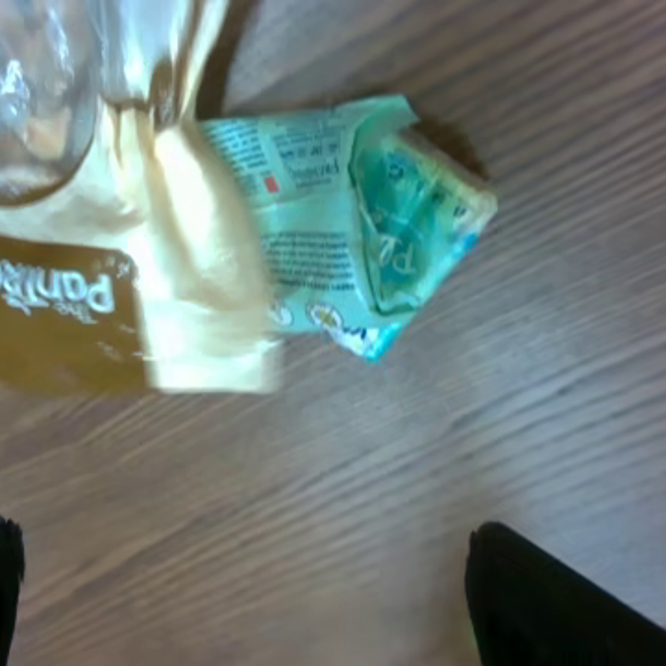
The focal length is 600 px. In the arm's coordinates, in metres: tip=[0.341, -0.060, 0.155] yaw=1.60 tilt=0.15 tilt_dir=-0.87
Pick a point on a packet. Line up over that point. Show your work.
Packet: at (374, 211)
Spot straight below the gripper: (300, 247)
Offset right in the picture ≈ 0.023 m
Offset up in the picture ≈ 0.013 m
Picture right, in the arm's axes = (cos(yaw), sin(yaw)) = (cos(1.60), sin(1.60)) = (-0.029, 1.000)
Picture up, in the arm's axes = (-sin(yaw), cos(yaw)) = (-1.000, -0.029)
Move = offset right × picture right + offset up × picture up = 0.023 × (-0.029, 1.000) + 0.013 × (-1.000, -0.029) = (-0.014, 0.023) m
Target = tip + move = (0.341, -0.060) + (-0.014, 0.023) = (0.327, -0.037) m
Distance to move = √((-0.014)² + 0.023²) = 0.027 m
Lined up before moving (within 0.02 m)? 0.027 ≥ 0.02, so no
